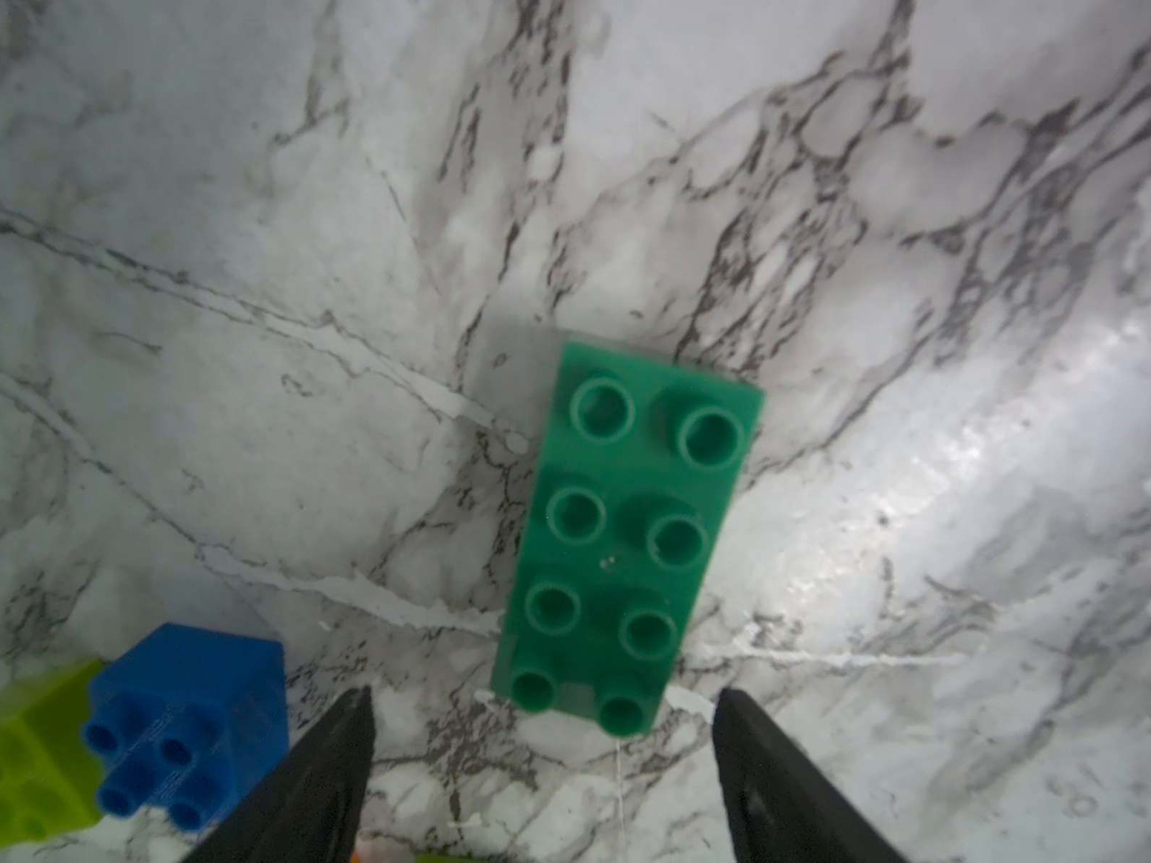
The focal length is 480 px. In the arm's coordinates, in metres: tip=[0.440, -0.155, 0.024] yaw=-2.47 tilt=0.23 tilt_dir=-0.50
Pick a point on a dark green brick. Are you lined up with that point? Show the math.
Dark green brick: at (629, 535)
Where the gripper would land: (540, 666)
Gap right in the image ~ 0.016 m
Gap up in the image ~ 0.040 m
Image right, in the arm's axes = (cos(yaw), sin(yaw)) = (cos(-2.47), sin(-2.47)) = (-0.783, -0.622)
Image up, in the arm's axes = (-sin(yaw), cos(yaw)) = (0.622, -0.783)
Move = gap right * image right + gap up * image up = 0.016 * (-0.783, -0.622) + 0.040 * (0.622, -0.783) = (0.012, -0.041) m
Goal = tip + move = (0.440, -0.155) + (0.012, -0.041) = (0.452, -0.196) m
Length of the move = sqrt(0.012**2 + (-0.041)**2) = 0.043 m
Lined up (within 0.02 m)? 0.043 >= 0.02, so no
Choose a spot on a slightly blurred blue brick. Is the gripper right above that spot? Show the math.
Slightly blurred blue brick: at (187, 724)
Where the gripper would land: (540, 666)
Gap right in the image ~ -0.069 m
Gap up in the image ~ -0.002 m
Image right, in the arm's axes = (cos(yaw), sin(yaw)) = (cos(-2.47), sin(-2.47)) = (-0.783, -0.622)
Image up, in the arm's axes = (-sin(yaw), cos(yaw)) = (0.622, -0.783)
Move = gap right * image right + gap up * image up = -0.069 * (-0.783, -0.622) + (-0.002) * (0.622, -0.783) = (0.053, 0.044) m
Goal = tip + move = (0.440, -0.155) + (0.053, 0.044) = (0.493, -0.111) m
Length of the move = sqrt(0.053**2 + 0.044**2) = 0.069 m
Lined up (within 0.02 m)? 0.069 >= 0.02, so no
